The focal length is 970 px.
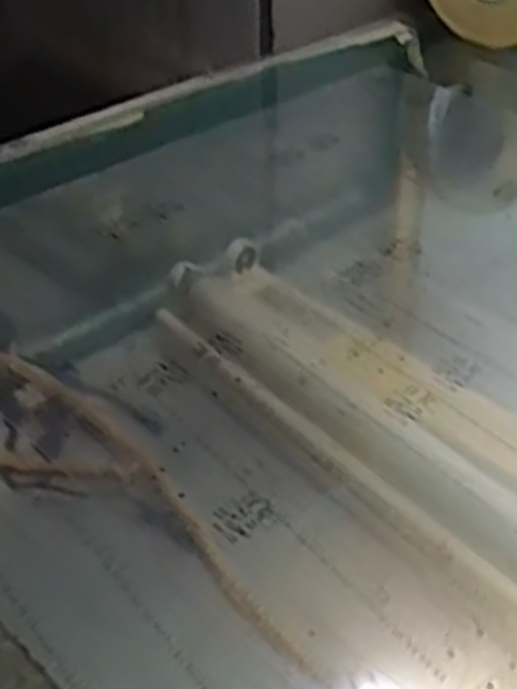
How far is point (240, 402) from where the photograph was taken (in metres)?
0.425

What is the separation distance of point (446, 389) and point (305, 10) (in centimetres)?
76.4

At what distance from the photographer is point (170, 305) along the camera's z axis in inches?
28.36

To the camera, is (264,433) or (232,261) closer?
(264,433)

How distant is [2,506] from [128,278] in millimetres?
271

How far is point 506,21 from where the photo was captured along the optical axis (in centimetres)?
76.4

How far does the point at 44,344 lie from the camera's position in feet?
2.460

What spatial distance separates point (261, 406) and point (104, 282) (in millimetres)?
427

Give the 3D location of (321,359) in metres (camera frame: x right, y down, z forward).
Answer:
(0.029, 0.007, 0.448)

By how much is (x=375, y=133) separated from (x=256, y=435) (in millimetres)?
536

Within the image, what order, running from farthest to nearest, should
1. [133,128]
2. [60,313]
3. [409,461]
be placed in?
[60,313], [133,128], [409,461]

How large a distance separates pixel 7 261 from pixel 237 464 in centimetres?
34.7

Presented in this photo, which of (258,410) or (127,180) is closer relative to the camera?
(258,410)

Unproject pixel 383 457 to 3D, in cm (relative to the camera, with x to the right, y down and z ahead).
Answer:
(5.1, 4.7, 39.8)

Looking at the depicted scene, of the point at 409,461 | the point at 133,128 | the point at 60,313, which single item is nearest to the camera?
the point at 409,461

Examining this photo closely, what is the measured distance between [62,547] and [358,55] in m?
0.468

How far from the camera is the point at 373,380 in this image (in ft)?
1.426

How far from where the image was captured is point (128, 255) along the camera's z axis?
812 mm

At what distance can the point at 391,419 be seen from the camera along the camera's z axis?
41.3 centimetres

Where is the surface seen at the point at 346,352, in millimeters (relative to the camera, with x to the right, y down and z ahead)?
(40, 4, 448)

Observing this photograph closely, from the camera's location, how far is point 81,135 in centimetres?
66.5

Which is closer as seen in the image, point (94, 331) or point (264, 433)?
point (264, 433)

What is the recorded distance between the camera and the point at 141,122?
71.0 centimetres
